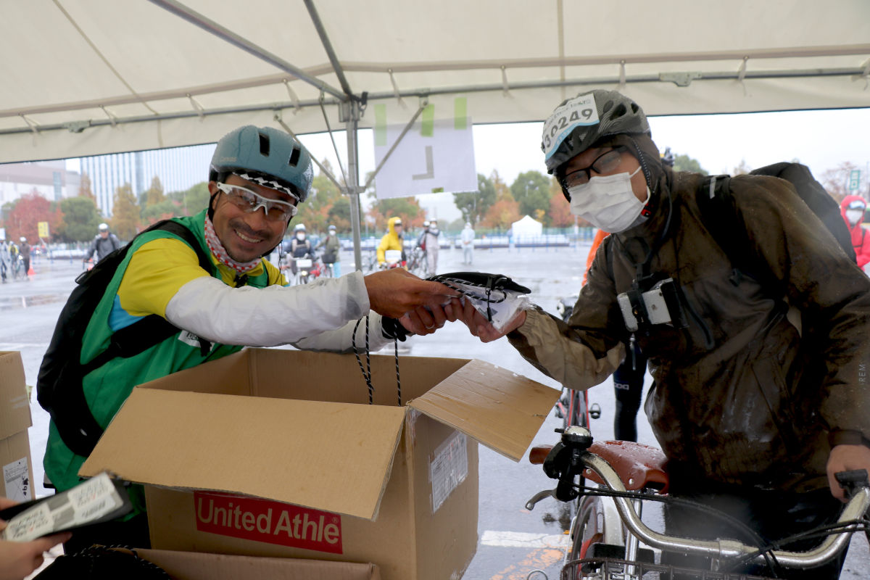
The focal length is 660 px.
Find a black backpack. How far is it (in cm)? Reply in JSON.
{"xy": [122, 344], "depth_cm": 111.9}
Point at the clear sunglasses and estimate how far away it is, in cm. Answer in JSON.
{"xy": [257, 203], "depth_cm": 123.4}
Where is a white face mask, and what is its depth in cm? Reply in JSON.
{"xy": [608, 201], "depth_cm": 118.3}
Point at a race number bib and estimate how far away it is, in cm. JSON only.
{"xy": [568, 122], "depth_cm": 116.1}
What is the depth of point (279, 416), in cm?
86.7
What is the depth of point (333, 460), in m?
0.81
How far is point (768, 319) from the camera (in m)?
1.11
